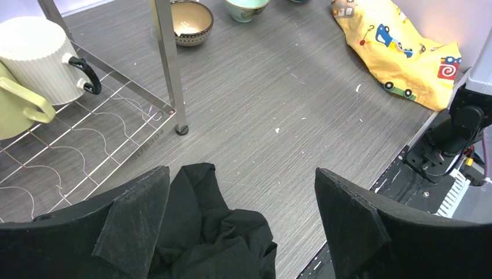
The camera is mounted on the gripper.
- Is the cloth at 216,244 less than 0.1 metres away from the gripper tips or not? True or false?
- false
- Is the mug at 38,54 less than 0.7 metres away from the gripper tips or not? True or false?
- true
